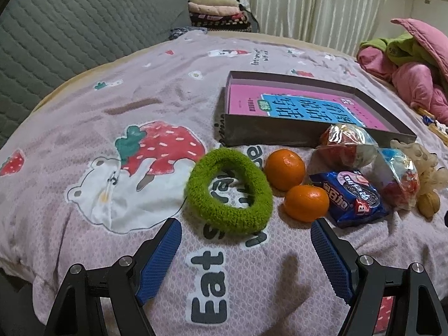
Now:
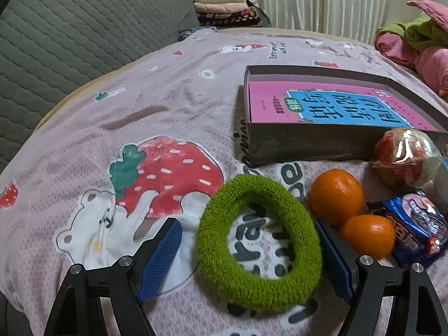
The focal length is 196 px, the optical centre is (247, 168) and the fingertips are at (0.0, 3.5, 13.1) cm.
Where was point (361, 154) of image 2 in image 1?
[312, 143]
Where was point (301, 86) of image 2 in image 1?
[274, 91]
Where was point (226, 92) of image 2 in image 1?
[211, 92]
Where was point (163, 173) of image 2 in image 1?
[160, 146]
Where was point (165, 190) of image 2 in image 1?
[162, 157]
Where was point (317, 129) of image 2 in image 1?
[278, 122]
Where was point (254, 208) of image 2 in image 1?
[226, 172]
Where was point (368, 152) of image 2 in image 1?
[317, 141]
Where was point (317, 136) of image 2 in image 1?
[275, 127]
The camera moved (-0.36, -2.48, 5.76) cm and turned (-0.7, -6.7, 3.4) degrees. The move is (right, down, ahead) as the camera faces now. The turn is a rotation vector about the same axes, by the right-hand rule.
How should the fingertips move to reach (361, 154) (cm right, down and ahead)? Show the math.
Same point in image 1: (312, 143)
Lens distortion: too large to triangulate
Estimated depth ≈ 15.4 cm
Right of the camera ≈ 10.2 cm
Down from the camera ≈ -1.3 cm
Offset = (right, down, depth) - fingertips = (10.2, -1.3, 15.4) - (0.0, 3.5, 13.1) = (10.2, -4.8, 2.3) cm
Between the fingers? no
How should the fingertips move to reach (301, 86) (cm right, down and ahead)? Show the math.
Same point in image 1: (274, 91)
Lens distortion: too large to triangulate
Estimated depth ≈ 30.1 cm
Right of the camera ≈ 9.1 cm
Down from the camera ≈ -13.7 cm
Offset = (right, down, depth) - fingertips = (9.1, -13.7, 30.1) - (0.0, 3.5, 13.1) = (9.1, -17.2, 17.0) cm
Between the fingers? no
